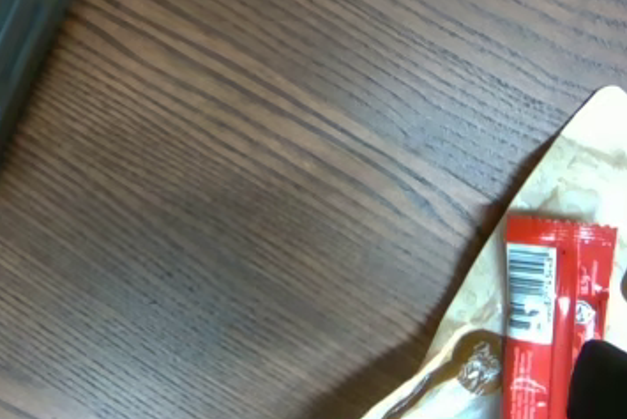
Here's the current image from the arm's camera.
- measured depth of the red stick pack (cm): 19.3
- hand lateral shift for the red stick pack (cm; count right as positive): +10.3
